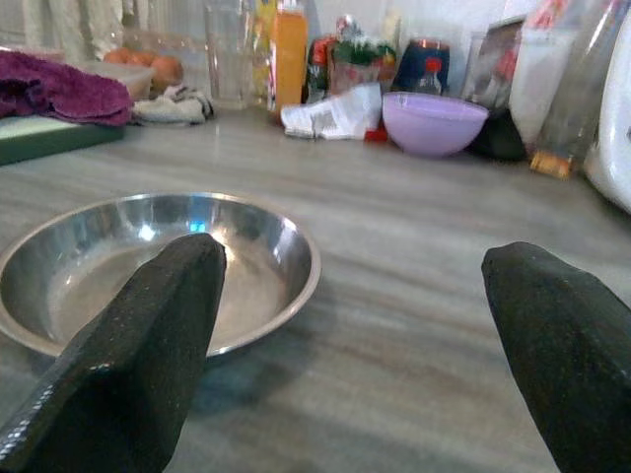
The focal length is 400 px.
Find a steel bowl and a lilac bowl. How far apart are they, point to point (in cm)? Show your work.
Steel bowl: pixel (62, 273), depth ≈ 21.5 cm
Lilac bowl: pixel (430, 125), depth ≈ 48.3 cm
Gap across the image ≈ 31.4 cm
Depth gap = 48.3 − 21.5 = 26.8 cm
Total distance = √(gap across the image² + depth gap²) = √(31.4² + 26.8²) = 41.3 cm
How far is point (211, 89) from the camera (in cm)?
65.5
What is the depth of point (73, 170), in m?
0.374
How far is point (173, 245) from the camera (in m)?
0.088
